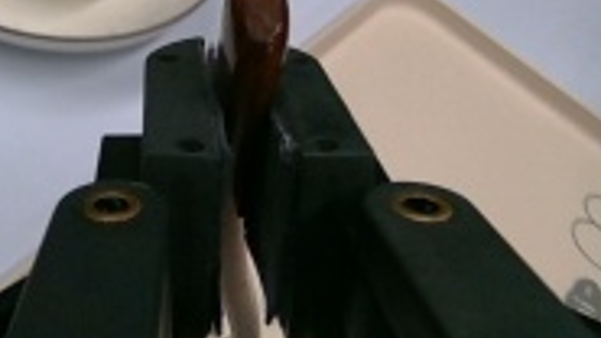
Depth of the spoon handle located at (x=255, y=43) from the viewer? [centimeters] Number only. 8.9
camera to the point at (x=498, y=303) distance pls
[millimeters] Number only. 66
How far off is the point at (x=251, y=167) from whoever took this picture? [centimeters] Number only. 9.8
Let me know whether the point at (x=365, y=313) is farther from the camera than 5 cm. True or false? True.
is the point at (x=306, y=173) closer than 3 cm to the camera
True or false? False.
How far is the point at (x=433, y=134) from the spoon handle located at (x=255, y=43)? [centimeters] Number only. 31.4
